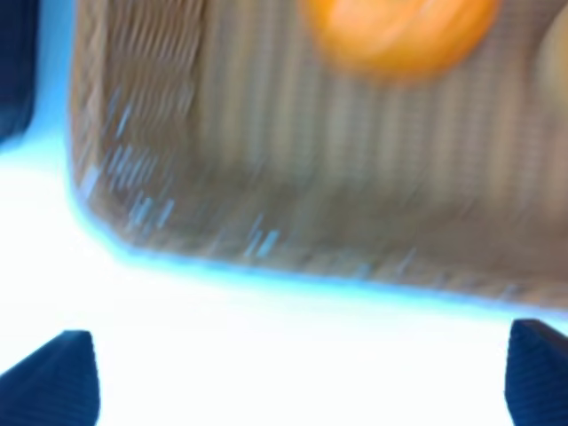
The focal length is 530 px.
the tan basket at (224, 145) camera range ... 25.9 centimeters
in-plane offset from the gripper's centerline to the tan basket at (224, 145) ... left 3.3 centimeters, up 0.7 centimeters
